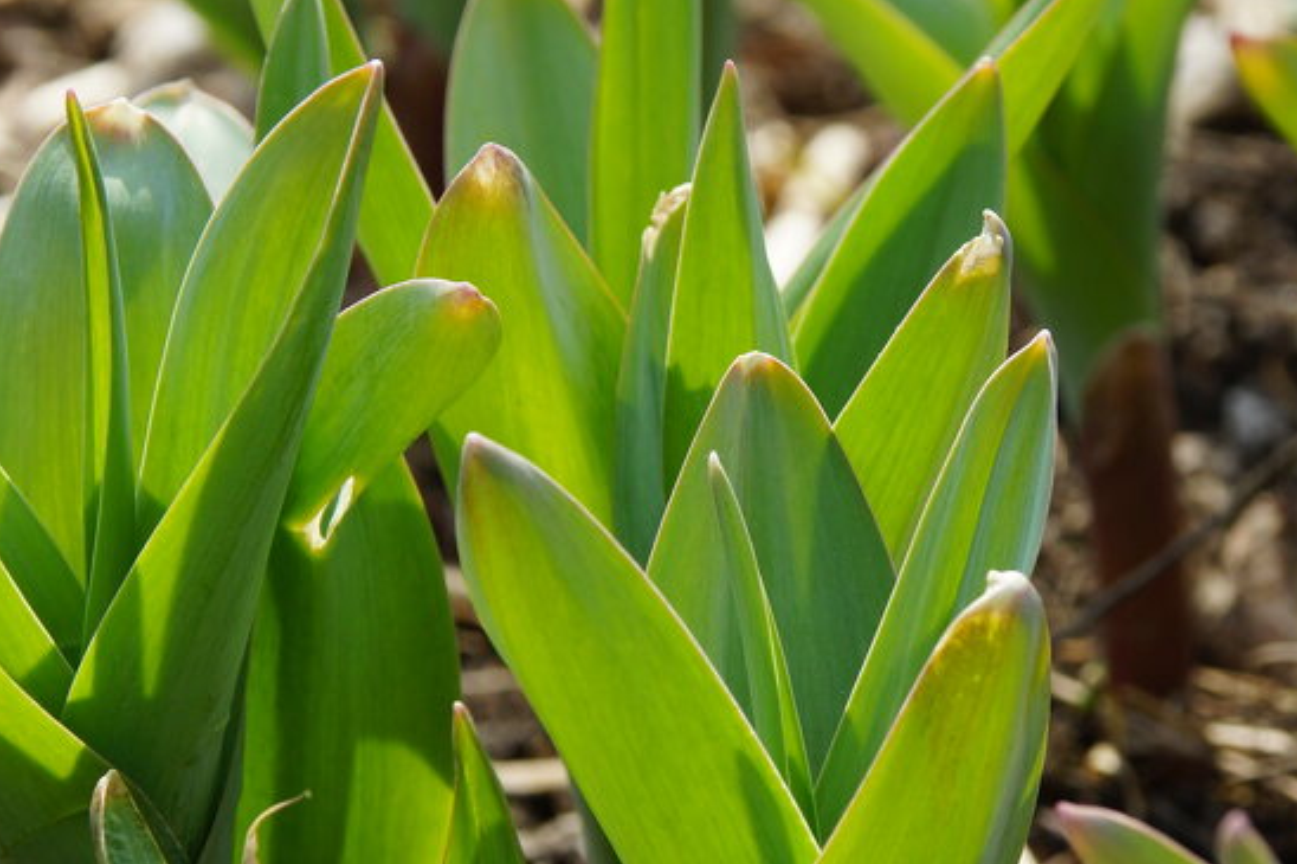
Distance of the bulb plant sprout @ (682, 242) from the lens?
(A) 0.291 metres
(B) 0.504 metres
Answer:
B
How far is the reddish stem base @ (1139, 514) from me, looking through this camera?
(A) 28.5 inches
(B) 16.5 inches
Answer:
A
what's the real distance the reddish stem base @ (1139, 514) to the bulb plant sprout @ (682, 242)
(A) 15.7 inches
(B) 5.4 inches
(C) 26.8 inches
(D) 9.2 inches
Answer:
D
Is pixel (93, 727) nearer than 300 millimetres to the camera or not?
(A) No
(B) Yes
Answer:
A
